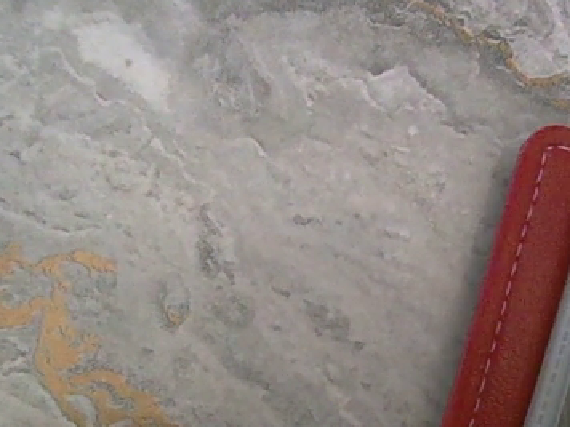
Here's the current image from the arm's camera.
viewer distance to point (168, 53):
10.2 centimeters
viewer distance to point (505, 301):
9.3 centimeters
viewer distance to point (197, 392):
9.6 centimeters
viewer distance to point (364, 187):
9.9 centimeters
